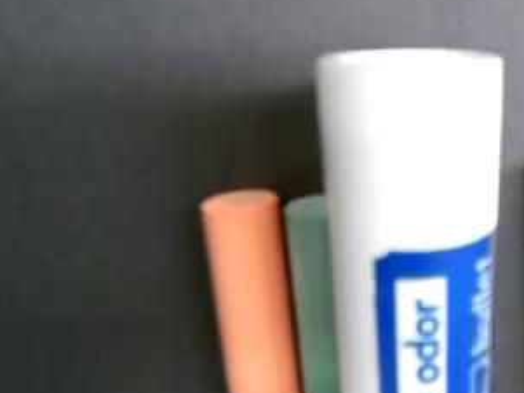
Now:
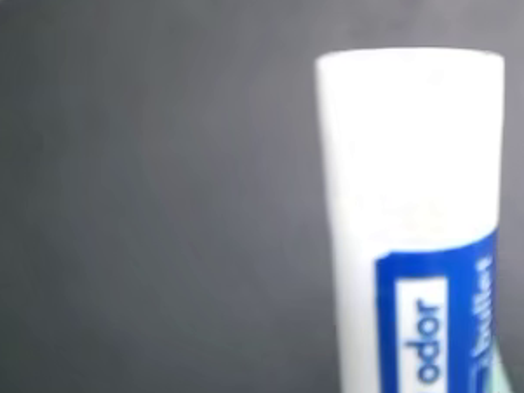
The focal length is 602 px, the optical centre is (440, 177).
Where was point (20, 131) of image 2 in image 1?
out of view
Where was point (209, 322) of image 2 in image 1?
out of view
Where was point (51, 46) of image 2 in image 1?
out of view
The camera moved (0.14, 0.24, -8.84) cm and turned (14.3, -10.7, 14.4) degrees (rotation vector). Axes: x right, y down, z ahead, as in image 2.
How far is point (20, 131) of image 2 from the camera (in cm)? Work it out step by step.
Match in image 1: out of view, so can't triangulate
Estimated depth: about 18.2 cm
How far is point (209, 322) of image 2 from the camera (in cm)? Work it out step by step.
Match in image 1: out of view, so can't triangulate
Estimated depth: about 17.9 cm
